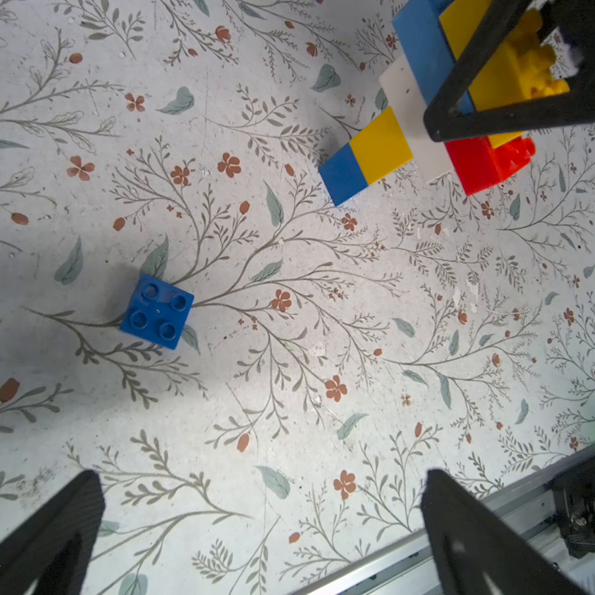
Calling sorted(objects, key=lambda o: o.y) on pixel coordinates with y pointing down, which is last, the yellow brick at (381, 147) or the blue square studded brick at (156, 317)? the blue square studded brick
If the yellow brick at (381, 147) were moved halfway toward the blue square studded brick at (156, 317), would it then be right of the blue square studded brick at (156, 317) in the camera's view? yes
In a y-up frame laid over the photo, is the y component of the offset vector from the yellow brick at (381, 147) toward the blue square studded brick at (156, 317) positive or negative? negative
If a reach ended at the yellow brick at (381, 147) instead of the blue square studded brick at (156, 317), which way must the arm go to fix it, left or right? left
